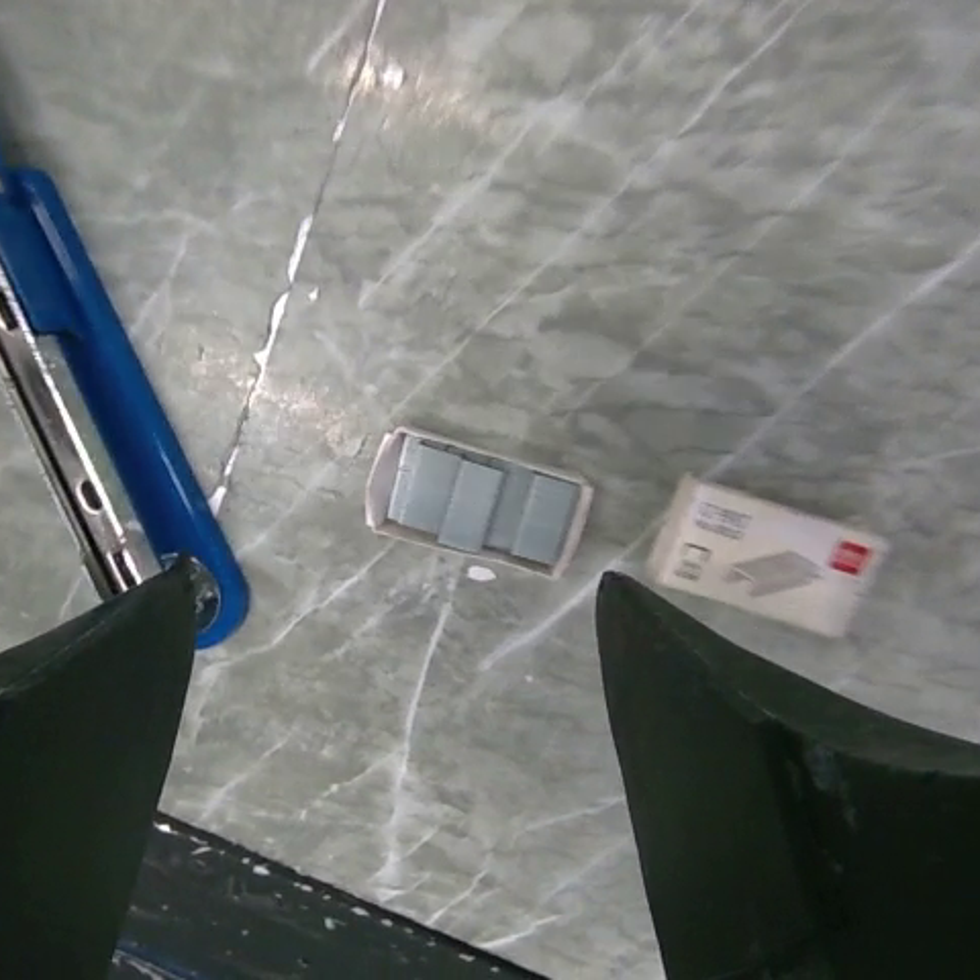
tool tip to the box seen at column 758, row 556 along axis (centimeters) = 4
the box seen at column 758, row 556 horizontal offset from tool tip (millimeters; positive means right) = 97
